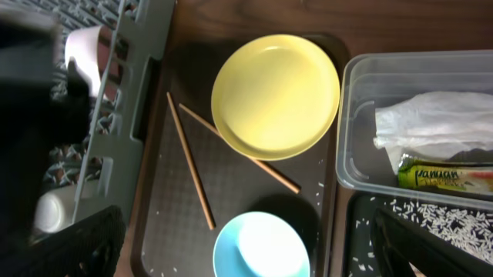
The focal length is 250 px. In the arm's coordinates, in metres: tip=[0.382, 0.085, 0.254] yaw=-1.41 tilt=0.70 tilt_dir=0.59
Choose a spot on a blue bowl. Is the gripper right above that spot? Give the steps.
Blue bowl: pixel (259, 247)
Going straight down, the gripper lands at: (309, 199)
Gap right in the image ≈ -0.068 m
Gap up in the image ≈ -0.065 m
Image right, in the arm's axes = (cos(yaw), sin(yaw)) = (cos(-1.41), sin(-1.41)) = (0.160, -0.987)
Image up, in the arm's axes = (-sin(yaw), cos(yaw)) = (0.987, 0.160)
Move = gap right × image right + gap up × image up = -0.068 × (0.160, -0.987) + (-0.065) × (0.987, 0.160) = (-0.075, 0.057) m
Goal = tip + move = (0.382, 0.085) + (-0.075, 0.057) = (0.307, 0.142) m
Length of the move = √((-0.075)² + 0.057²) = 0.094 m
Lined up (within 0.02 m)? 0.094 ≥ 0.02, so no
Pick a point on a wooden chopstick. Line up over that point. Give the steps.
Wooden chopstick: pixel (201, 192)
Going straight down, the gripper lands at: (309, 199)
Gap right in the image ≈ -0.159 m
Gap up in the image ≈ 0.007 m
Image right, in the arm's axes = (cos(yaw), sin(yaw)) = (cos(-1.41), sin(-1.41)) = (0.160, -0.987)
Image up, in the arm's axes = (-sin(yaw), cos(yaw)) = (0.987, 0.160)
Move = gap right × image right + gap up × image up = -0.159 × (0.160, -0.987) + 0.007 × (0.987, 0.160) = (-0.019, 0.158) m
Goal = tip + move = (0.382, 0.085) + (-0.019, 0.158) = (0.363, 0.243) m
Length of the move = √((-0.019)² + 0.158²) = 0.159 m
Lined up before moving (within 0.02 m)? 0.159 ≥ 0.02, so no
